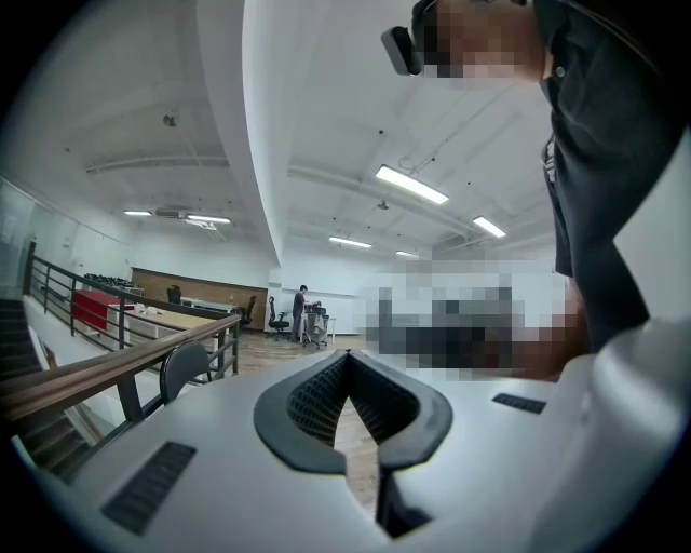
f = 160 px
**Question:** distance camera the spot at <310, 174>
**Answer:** 271.4 cm

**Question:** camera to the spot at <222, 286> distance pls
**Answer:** 434.5 cm

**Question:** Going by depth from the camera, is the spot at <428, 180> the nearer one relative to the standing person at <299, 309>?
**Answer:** yes

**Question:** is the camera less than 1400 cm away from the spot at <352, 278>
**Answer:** yes

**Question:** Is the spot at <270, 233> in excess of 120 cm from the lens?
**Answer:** yes

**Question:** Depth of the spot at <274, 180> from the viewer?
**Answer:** 194.0 cm

